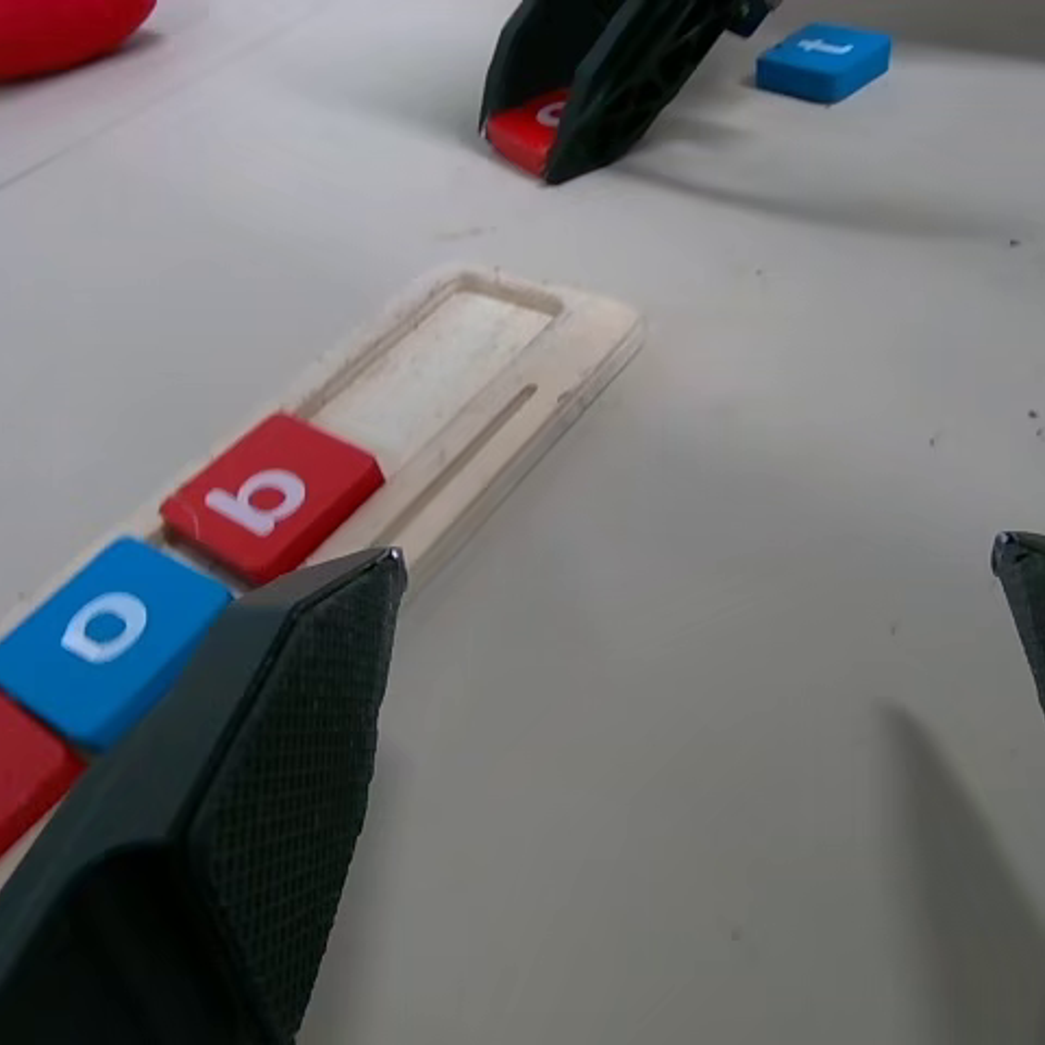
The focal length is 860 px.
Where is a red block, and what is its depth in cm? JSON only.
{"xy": [271, 499], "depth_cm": 15.3}
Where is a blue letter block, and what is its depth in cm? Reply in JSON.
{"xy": [107, 643], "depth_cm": 13.6}
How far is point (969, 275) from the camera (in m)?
0.188
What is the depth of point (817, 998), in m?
0.100
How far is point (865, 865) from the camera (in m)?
0.110
